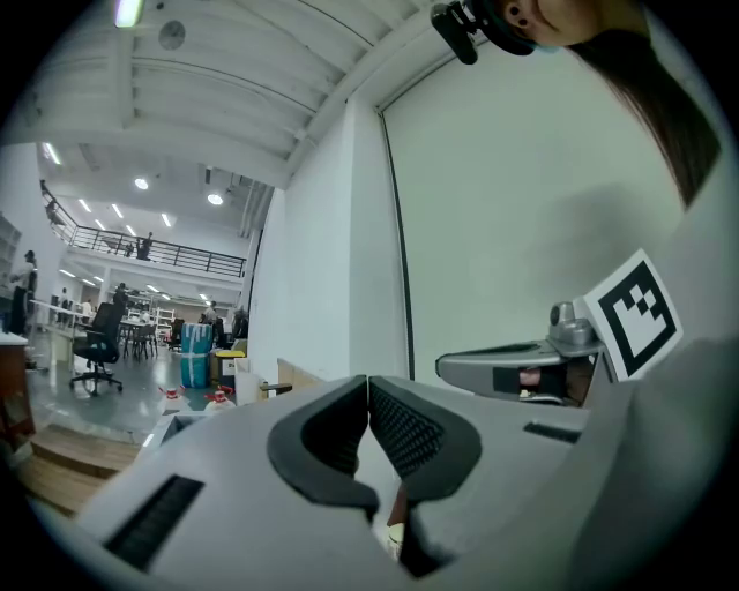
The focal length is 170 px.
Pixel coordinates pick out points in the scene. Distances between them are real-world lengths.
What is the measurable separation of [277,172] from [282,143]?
0.310 meters

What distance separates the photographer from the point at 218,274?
4680 millimetres

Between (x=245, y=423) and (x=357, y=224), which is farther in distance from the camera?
(x=357, y=224)

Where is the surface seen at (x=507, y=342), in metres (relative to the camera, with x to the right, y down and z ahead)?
(0.341, 0.123, 0.349)

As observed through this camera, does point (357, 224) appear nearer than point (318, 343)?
Yes

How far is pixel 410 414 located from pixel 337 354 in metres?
0.407

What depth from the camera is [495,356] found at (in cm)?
11.6

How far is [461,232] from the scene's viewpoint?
479 mm

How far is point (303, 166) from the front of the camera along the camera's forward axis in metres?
1.376

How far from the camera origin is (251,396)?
3.828ft

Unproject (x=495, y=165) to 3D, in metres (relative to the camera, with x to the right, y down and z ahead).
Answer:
(0.409, -0.404, 0.406)

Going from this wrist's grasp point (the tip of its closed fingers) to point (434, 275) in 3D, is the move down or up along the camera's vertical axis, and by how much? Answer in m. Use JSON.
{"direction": "up", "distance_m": 0.106}

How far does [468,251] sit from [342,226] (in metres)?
0.390

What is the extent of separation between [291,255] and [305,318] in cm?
50.3

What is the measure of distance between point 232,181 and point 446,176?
6.231 m

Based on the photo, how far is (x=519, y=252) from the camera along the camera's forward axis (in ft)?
1.175

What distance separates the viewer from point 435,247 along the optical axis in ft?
1.760

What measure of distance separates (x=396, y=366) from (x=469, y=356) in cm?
43.7

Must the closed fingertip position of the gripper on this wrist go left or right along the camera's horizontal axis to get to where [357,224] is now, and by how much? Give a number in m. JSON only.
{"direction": "left", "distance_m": 0.041}

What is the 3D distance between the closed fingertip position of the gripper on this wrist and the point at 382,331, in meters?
0.413

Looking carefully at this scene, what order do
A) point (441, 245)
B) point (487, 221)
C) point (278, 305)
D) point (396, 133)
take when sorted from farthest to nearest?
point (278, 305) → point (396, 133) → point (441, 245) → point (487, 221)

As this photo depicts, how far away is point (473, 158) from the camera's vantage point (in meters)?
0.460

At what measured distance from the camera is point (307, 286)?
74.4cm

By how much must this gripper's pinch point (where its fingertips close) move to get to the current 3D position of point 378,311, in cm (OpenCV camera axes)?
(2.3, 0.4, 40.9)

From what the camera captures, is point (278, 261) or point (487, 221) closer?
point (487, 221)

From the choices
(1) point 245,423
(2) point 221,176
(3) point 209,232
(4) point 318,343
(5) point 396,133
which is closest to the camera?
(1) point 245,423

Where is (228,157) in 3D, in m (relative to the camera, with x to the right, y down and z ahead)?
(-1.335, -1.289, 1.136)
